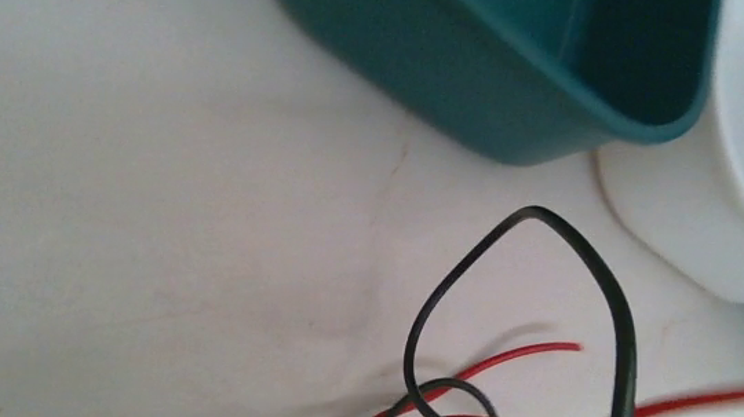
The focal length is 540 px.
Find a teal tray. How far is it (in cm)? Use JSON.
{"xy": [539, 55], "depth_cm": 14.3}
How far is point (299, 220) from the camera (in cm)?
17.1
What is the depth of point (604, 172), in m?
0.245
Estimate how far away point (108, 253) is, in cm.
14.1
